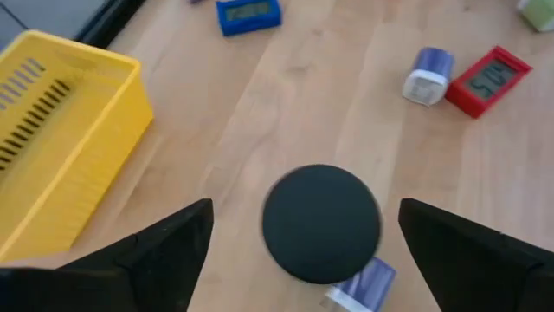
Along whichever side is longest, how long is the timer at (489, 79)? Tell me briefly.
Approximately 2.5 inches.
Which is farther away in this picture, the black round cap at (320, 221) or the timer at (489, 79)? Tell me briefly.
That's the timer.
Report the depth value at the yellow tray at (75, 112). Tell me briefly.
I'd say 9.8 inches.
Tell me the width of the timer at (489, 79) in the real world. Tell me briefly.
That'd be about 1.3 inches.
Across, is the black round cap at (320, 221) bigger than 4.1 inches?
no
